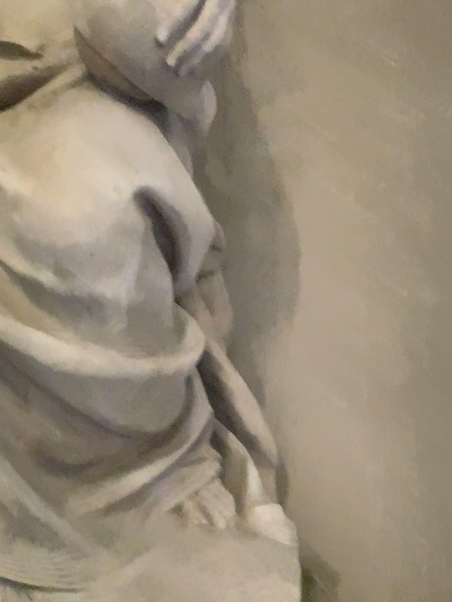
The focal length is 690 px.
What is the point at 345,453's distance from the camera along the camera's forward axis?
7.43 ft

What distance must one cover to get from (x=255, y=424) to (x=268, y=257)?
25.6 inches

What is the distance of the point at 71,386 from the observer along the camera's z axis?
4.83ft

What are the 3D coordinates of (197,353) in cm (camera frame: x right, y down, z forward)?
(-7, 14, 179)

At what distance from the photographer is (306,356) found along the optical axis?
237cm

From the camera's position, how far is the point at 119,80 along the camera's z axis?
63.9 inches

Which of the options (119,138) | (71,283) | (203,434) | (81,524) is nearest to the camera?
(71,283)

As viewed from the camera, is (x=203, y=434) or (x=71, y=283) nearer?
(x=71, y=283)

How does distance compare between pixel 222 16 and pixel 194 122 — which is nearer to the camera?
pixel 222 16

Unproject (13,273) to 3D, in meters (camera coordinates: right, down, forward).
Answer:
(-0.45, -0.06, 1.47)

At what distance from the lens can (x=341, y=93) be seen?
2.43 meters

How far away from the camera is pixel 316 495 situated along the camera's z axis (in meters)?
2.29

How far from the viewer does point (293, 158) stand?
8.18ft

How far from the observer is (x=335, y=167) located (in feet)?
7.92

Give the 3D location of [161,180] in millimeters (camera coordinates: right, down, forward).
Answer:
(-141, -265, 1539)

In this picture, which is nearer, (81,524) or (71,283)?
(71,283)

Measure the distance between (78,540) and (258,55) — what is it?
187cm

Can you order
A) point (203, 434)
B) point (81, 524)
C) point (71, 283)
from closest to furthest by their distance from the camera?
point (71, 283)
point (81, 524)
point (203, 434)

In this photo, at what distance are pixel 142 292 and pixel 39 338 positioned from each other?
245 millimetres

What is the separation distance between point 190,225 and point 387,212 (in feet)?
2.93

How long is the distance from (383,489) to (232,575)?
82cm

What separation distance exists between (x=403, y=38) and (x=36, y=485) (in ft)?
5.92

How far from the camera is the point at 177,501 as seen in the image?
182 centimetres
